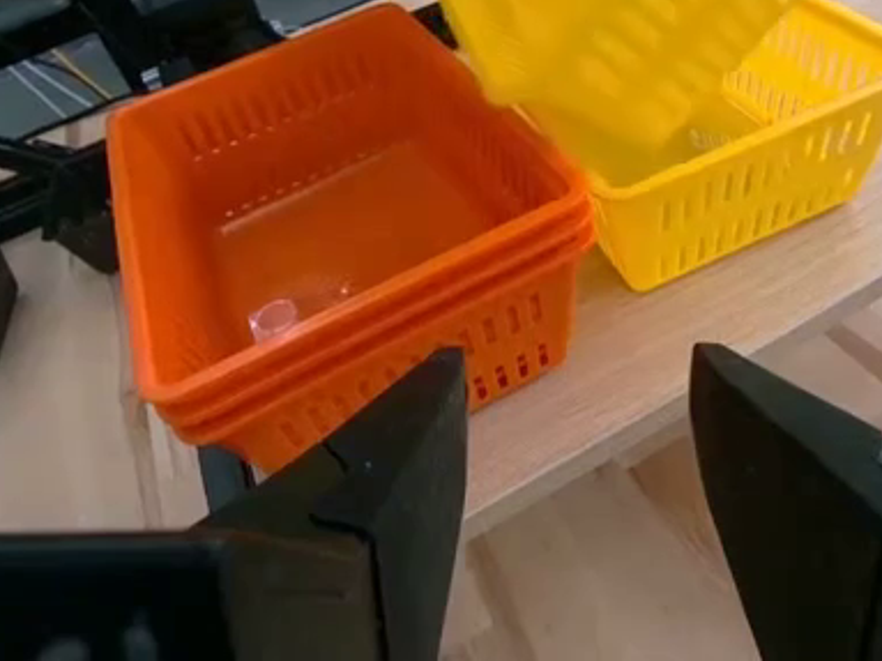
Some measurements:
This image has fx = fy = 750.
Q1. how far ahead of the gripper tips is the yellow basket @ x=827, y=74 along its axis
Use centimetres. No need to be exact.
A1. Close to 17 cm.

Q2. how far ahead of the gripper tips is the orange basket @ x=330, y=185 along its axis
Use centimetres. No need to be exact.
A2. Close to 21 cm.

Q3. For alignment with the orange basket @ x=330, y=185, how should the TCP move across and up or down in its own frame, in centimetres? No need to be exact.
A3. It's 9 cm left and 3 cm down in the gripper's frame.

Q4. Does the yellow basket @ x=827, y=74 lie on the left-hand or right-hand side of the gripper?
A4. Right, as far as I can tell.

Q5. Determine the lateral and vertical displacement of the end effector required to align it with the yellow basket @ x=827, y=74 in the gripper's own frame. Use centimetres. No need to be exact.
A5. Move 10 cm right and 2 cm up.

